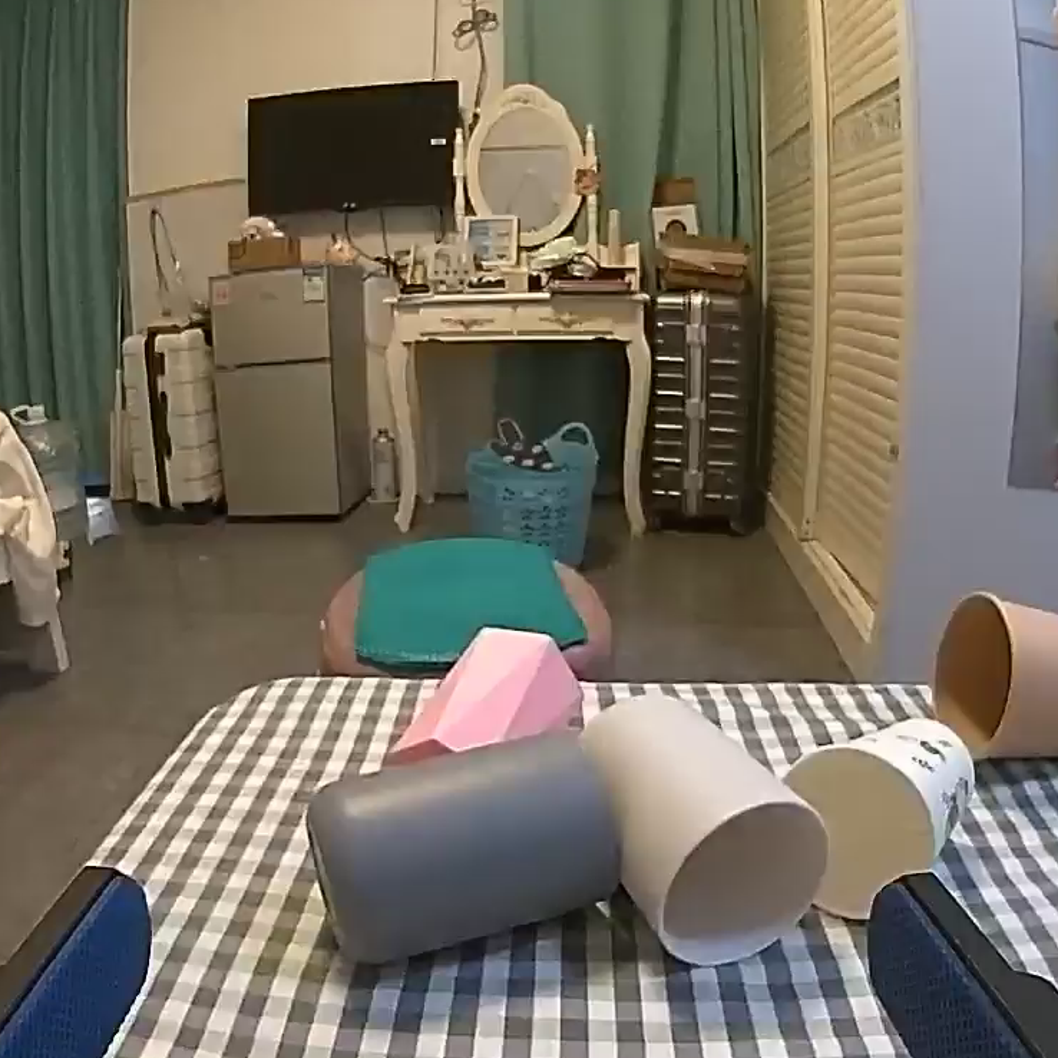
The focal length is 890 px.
The width across the grey cup at x=469, y=846 works out to 6.7 centimetres.
Measured in 3D, the distance from the tan cup at x=1027, y=684 to the green cushion at x=430, y=594 is 54.1 centimetres.
The true width of the white cup at x=724, y=859 is 6.2 centimetres.
From the lens, the tan cup at x=1027, y=684 is about 37.3 centimetres away.
The real-world distance between the grey cup at x=469, y=846 and the white cup at x=724, y=859 is approximately 8.7 centimetres.
Seen from the camera, the white cup at x=724, y=859 lies at a depth of 28.7 centimetres.
